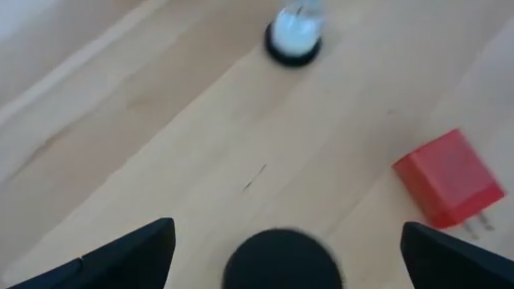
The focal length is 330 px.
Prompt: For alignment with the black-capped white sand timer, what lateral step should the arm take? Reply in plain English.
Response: The horizontal offset in the image from the tool tip to the black-capped white sand timer is 0.6 inches to the right.

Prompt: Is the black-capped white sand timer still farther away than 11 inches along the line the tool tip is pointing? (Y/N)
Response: N

